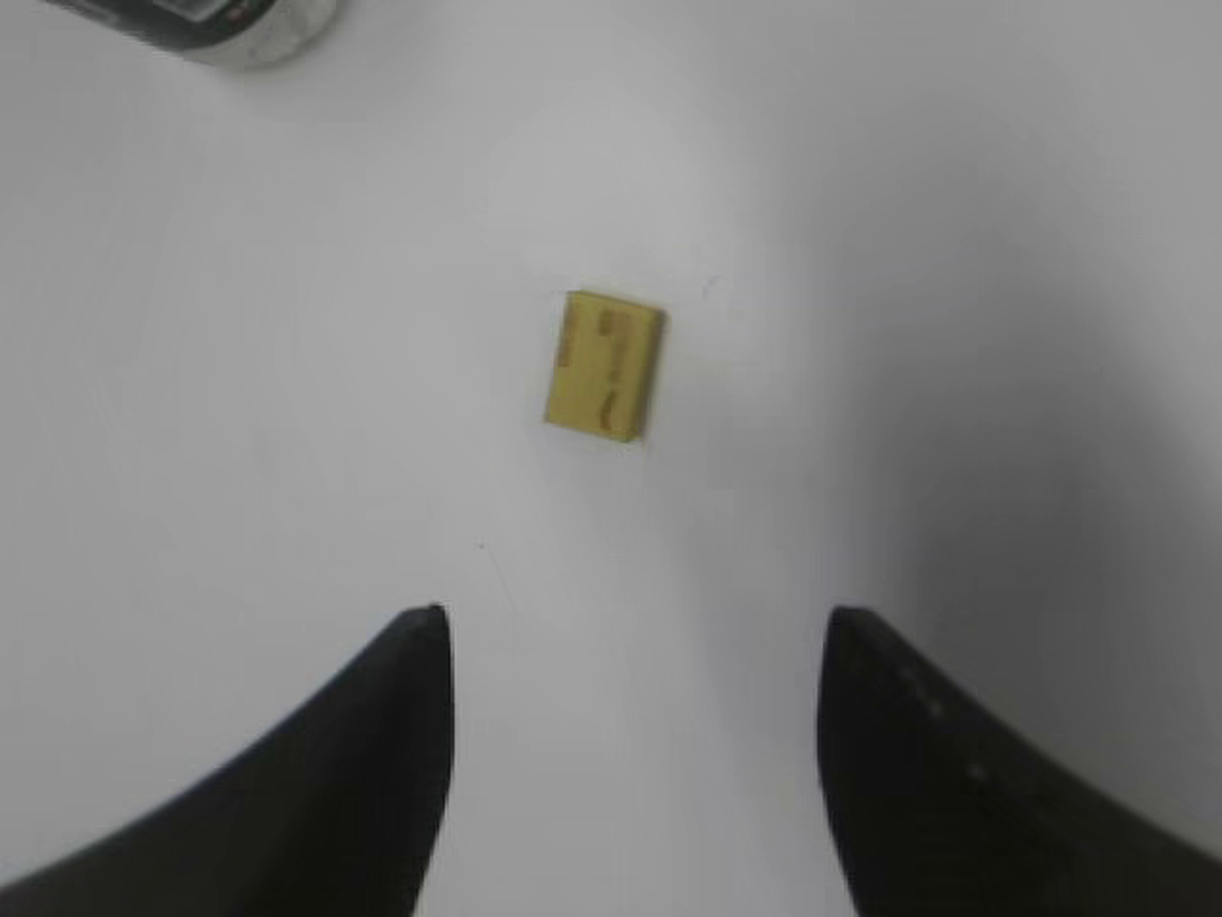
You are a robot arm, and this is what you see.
Input: Express the location of the eraser relative to the camera as a 3D vector in millimetres, with the axes being x forward, y left, z up.
Output: (213, 1, 13)
